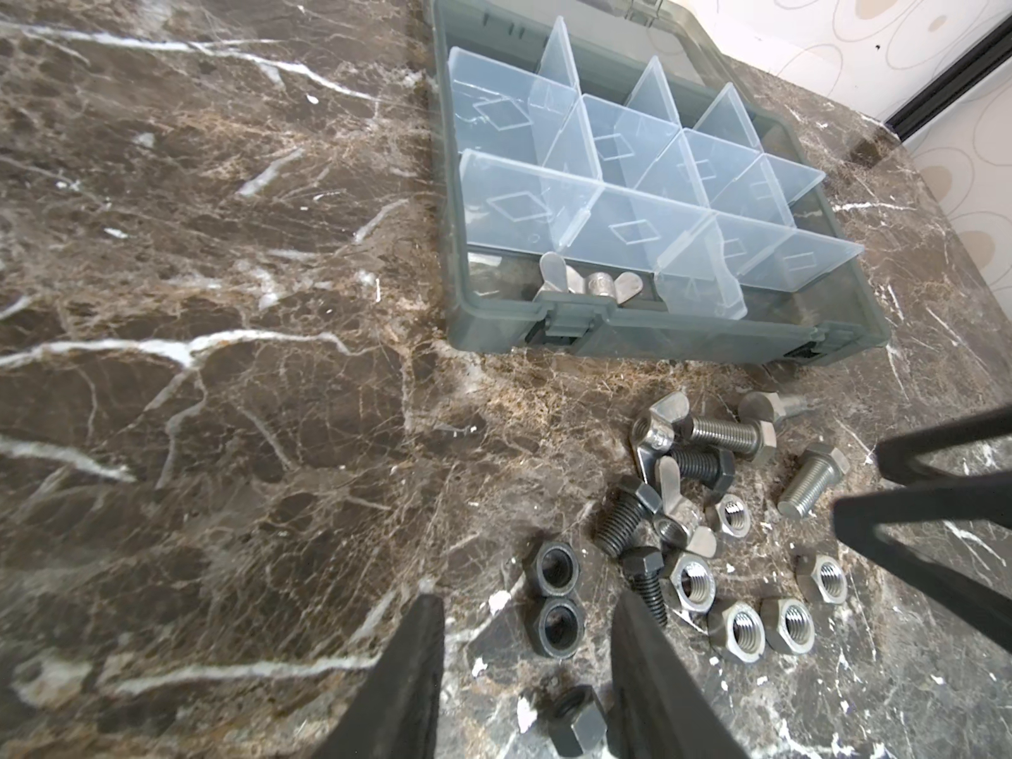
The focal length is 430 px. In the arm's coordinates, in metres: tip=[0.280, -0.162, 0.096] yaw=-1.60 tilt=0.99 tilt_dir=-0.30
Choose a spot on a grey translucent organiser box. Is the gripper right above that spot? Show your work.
Grey translucent organiser box: at (647, 331)
Where the gripper would land: (440, 614)
Offset right in the picture ≈ 0.085 m
Offset up in the picture ≈ 0.119 m
Picture right, in the arm's axes = (cos(yaw), sin(yaw)) = (cos(-1.60), sin(-1.60)) = (-0.029, -1.000)
Picture up, in the arm's axes = (-sin(yaw), cos(yaw)) = (1.000, -0.029)
Move = offset right · picture right + offset up · picture up = 0.085 · (-0.029, -1.000) + 0.119 · (1.000, -0.029) = (0.117, -0.088) m
Target = tip + move = (0.280, -0.162) + (0.117, -0.088) = (0.397, -0.250) m
Length of the move = √(0.117² + (-0.088)²) = 0.146 m
Lined up (within 0.02 m)? 0.146 ≥ 0.02, so no
